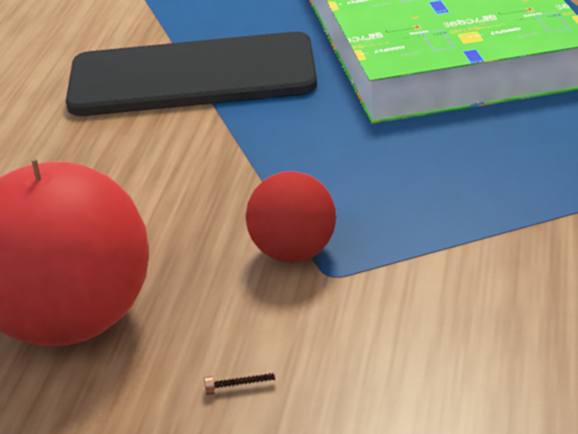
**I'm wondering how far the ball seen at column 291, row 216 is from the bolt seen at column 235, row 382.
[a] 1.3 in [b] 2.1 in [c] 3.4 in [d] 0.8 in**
c

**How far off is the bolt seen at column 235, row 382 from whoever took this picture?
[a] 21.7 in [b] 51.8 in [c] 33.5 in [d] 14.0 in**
a

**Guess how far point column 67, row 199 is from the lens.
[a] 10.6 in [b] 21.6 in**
b

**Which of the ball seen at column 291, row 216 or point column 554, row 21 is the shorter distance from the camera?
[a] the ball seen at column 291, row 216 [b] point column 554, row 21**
a

